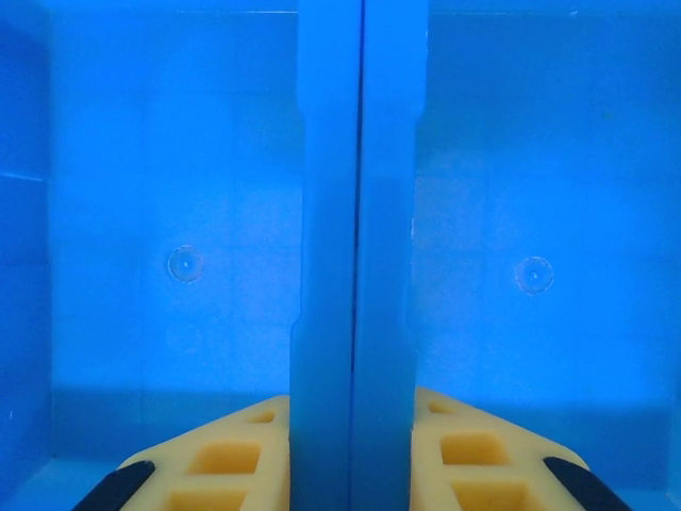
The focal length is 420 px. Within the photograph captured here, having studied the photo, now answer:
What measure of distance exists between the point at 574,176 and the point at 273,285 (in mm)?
119

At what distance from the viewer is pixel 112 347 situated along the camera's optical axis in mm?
163

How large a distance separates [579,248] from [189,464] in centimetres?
14.9

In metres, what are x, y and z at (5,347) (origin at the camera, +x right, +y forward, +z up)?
(-0.121, 0.148, -0.033)

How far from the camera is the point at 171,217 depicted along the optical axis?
0.523ft

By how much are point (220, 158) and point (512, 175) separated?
0.360 ft

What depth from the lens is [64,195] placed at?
0.161m

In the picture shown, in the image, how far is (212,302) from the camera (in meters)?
0.160

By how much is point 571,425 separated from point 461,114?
12.6cm

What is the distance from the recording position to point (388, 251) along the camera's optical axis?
90 millimetres

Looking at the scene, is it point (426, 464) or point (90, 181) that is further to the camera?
point (90, 181)

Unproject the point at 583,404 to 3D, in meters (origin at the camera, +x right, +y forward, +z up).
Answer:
(0.093, 0.158, -0.057)

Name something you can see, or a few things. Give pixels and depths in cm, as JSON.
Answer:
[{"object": "divider", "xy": [351, 213], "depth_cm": 8.9}]

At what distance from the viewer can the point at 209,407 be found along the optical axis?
16.2 cm

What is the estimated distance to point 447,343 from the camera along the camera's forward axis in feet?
0.519

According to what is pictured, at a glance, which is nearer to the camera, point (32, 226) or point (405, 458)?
point (405, 458)

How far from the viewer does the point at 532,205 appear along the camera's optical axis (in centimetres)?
15.5
